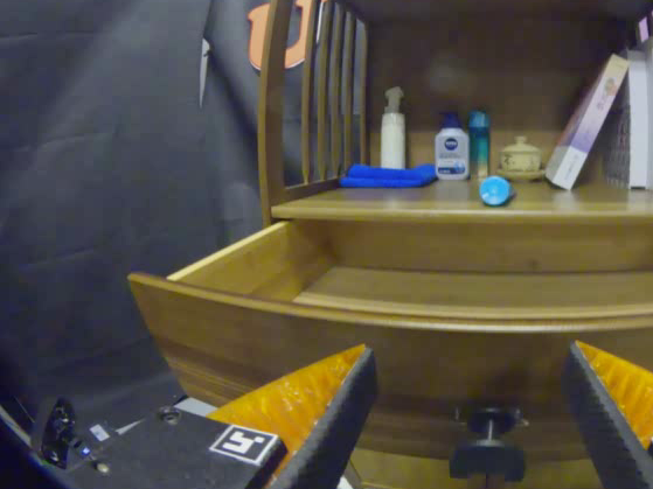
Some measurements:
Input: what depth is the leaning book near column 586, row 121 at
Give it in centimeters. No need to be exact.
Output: About 39 centimeters.
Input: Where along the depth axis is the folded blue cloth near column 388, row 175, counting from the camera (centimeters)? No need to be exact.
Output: The camera is 57 centimeters from the folded blue cloth near column 388, row 175.
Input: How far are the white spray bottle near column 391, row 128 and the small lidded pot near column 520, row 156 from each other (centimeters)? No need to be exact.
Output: Roughly 24 centimeters.
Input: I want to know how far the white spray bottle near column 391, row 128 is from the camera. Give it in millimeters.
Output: I'd say 645 millimeters.
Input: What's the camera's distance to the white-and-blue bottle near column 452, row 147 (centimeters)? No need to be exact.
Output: Depth: 61 centimeters.
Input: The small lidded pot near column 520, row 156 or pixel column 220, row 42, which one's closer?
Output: the small lidded pot near column 520, row 156
